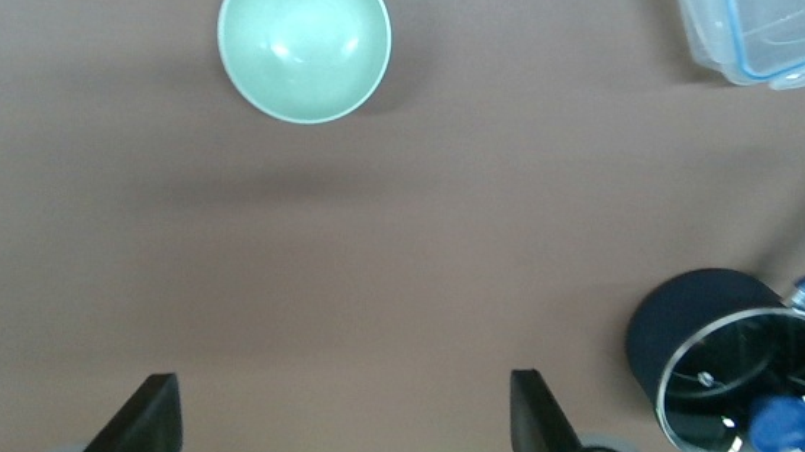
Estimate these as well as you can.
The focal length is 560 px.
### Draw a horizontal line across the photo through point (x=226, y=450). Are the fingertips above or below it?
above

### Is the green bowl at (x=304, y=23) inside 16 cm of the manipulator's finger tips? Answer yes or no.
no

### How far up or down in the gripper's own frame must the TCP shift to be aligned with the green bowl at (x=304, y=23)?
up by 15.1 cm

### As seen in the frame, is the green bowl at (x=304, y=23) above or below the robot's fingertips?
above

